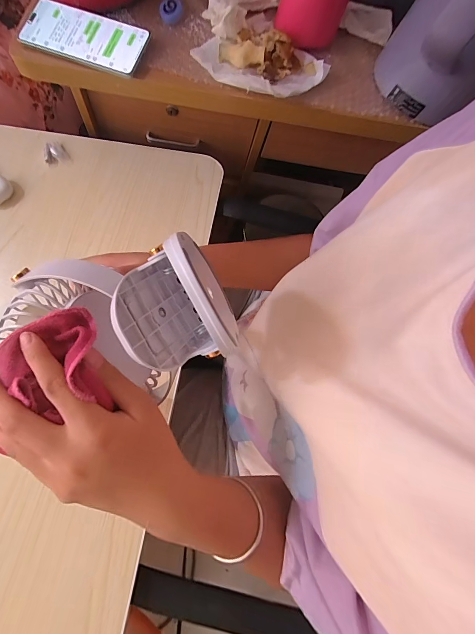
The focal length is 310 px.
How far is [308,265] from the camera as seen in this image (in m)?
0.342

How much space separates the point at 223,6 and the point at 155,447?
49.9 cm

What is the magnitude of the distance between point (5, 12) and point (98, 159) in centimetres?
42.2

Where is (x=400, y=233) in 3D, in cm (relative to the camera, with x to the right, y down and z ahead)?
(12.9, -7.2, 26.5)

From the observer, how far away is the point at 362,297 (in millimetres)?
290

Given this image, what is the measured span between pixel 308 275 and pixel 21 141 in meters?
0.523

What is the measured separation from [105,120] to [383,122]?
1.473 ft

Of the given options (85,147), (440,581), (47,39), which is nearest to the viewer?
(440,581)

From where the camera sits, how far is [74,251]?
480 millimetres

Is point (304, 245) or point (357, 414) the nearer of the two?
point (357, 414)

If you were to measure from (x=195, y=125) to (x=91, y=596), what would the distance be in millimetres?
655

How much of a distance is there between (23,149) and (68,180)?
0.324 feet

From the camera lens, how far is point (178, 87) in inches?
13.88

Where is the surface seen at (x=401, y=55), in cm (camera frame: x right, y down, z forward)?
(21.2, -34.4, 38.8)

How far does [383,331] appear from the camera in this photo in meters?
0.266

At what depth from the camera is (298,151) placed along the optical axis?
1.767 feet

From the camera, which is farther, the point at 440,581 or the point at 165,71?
the point at 165,71

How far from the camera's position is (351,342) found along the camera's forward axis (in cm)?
28.3

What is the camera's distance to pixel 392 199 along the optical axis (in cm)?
27.1

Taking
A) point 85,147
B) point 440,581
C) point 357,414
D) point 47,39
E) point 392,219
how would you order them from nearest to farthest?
point 440,581 → point 357,414 → point 392,219 → point 47,39 → point 85,147

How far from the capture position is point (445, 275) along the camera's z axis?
0.233m

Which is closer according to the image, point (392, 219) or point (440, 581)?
point (440, 581)

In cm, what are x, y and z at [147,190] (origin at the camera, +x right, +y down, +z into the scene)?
(-15.2, -21.6, 48.2)
